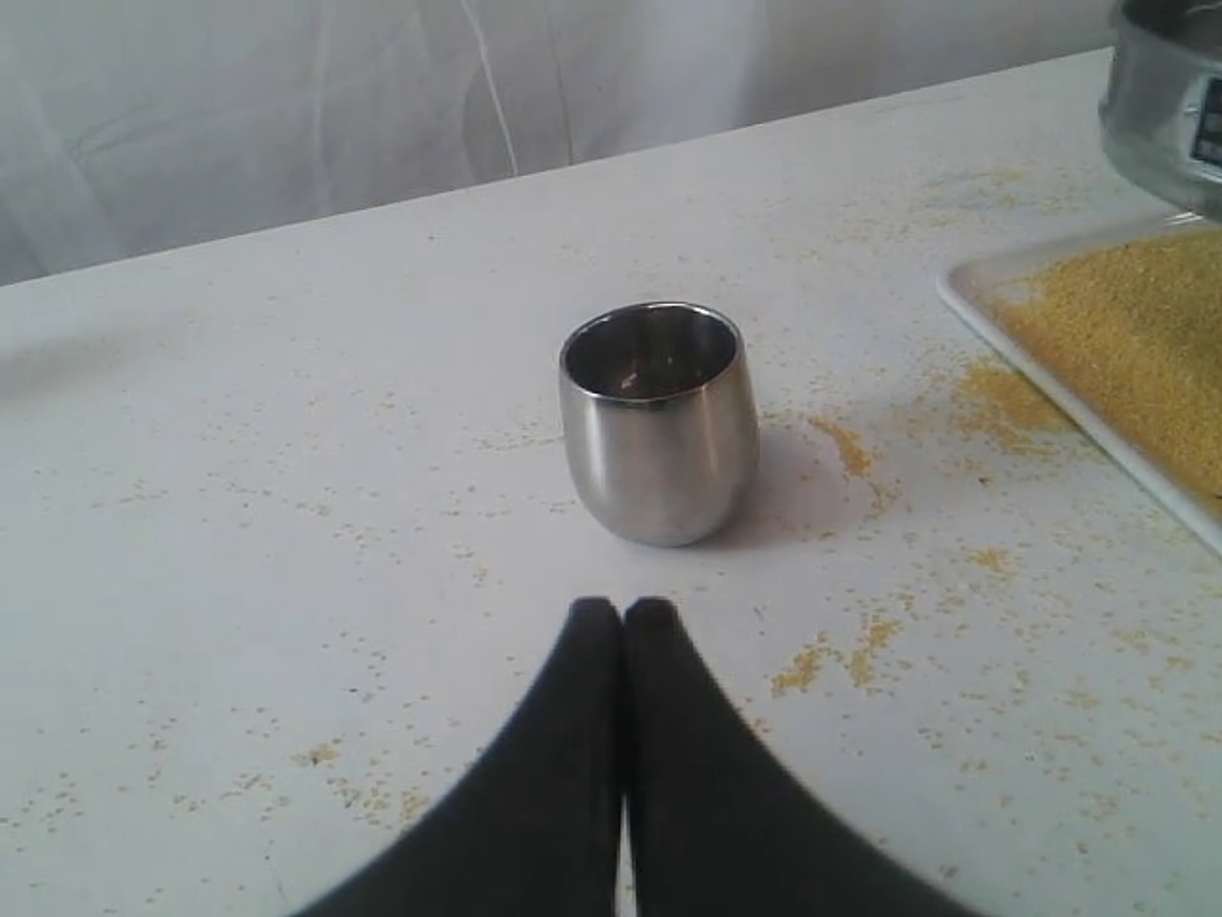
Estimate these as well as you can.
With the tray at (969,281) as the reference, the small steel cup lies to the left in the picture.
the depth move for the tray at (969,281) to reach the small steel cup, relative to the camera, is closer
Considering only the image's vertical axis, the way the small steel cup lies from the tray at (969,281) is down.
